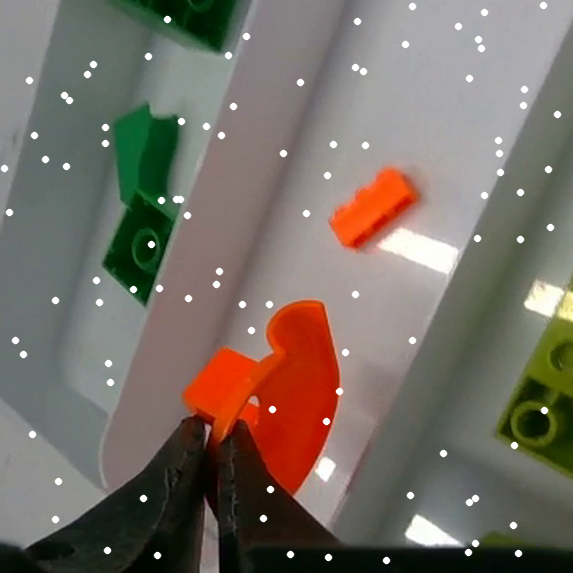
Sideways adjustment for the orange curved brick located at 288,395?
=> 1.7cm right.
